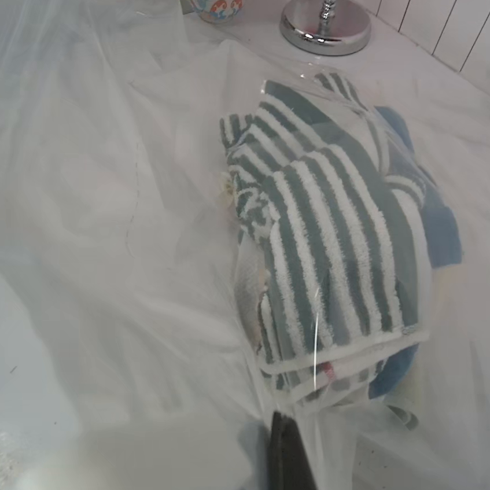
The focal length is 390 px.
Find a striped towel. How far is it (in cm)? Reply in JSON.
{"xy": [326, 199], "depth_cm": 27.9}
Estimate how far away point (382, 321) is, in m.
0.240
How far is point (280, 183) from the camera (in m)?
0.299
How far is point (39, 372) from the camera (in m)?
0.311
